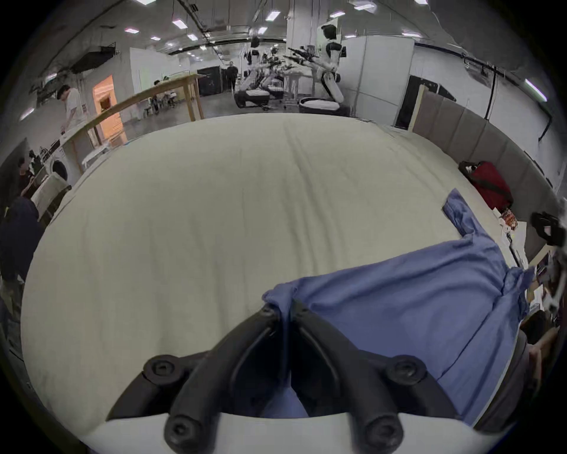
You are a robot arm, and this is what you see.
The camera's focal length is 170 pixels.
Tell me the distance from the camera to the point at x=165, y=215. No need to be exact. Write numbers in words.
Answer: twenty-one centimetres
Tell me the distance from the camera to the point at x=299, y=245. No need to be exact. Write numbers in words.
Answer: nineteen centimetres
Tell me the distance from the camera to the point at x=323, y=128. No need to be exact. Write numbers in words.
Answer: fifty-one centimetres
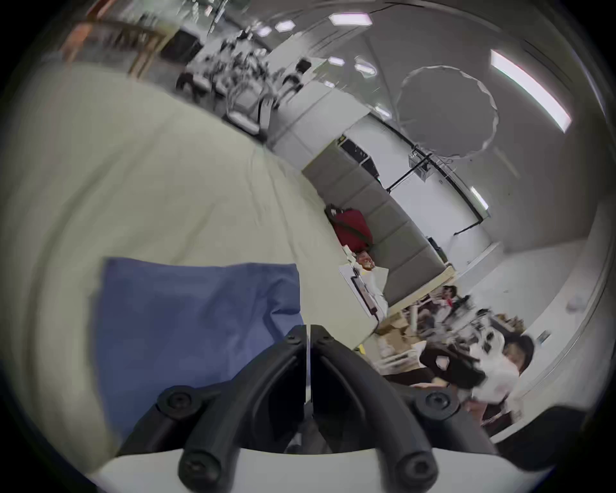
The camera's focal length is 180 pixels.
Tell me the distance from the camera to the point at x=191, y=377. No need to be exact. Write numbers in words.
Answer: twelve centimetres
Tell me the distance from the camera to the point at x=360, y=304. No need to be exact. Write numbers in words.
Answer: fifty-nine centimetres
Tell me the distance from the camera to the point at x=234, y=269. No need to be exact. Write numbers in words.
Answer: twenty-six centimetres
